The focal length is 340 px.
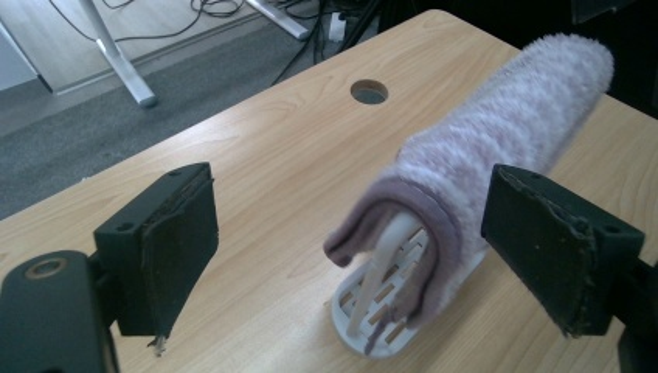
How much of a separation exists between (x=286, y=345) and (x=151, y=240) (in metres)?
0.219

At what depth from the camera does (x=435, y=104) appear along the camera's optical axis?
42.2 cm

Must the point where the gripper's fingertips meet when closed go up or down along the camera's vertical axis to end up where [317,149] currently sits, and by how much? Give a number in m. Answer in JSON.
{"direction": "up", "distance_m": 0.042}

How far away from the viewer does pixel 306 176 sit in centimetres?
34.9

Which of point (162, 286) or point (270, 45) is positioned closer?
point (162, 286)

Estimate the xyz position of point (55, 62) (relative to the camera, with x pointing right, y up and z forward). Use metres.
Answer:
(-1.126, 0.508, 1.372)

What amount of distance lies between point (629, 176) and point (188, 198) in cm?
46.5

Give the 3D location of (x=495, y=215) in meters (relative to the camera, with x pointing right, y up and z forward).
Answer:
(0.047, -0.008, 0.096)

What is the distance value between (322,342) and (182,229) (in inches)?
8.32

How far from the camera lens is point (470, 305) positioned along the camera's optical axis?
0.280 meters

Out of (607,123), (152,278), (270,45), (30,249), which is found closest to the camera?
(152,278)

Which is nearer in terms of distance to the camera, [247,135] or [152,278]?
[152,278]

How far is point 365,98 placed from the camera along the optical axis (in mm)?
429

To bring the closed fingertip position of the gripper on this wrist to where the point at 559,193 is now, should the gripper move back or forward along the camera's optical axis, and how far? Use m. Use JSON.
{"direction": "back", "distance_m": 0.033}

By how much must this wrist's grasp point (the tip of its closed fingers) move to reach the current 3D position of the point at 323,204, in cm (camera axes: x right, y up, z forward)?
(-1.5, -1.5, 21.9)

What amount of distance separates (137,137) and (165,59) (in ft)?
1.516

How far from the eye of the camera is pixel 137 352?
249mm

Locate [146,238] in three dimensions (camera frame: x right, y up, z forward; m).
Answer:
(-0.036, -0.010, 0.066)

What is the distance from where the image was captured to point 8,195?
1017 mm

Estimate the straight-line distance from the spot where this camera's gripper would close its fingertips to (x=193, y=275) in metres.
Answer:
0.056

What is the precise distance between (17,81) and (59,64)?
8.61 inches

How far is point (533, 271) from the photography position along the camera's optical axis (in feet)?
0.265

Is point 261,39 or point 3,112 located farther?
point 261,39

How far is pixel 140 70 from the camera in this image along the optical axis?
1392mm

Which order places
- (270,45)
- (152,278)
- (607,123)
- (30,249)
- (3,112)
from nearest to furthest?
(152,278) → (30,249) → (607,123) → (3,112) → (270,45)

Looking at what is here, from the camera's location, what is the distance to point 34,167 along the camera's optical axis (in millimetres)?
1080

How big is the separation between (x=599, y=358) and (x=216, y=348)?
29.7cm
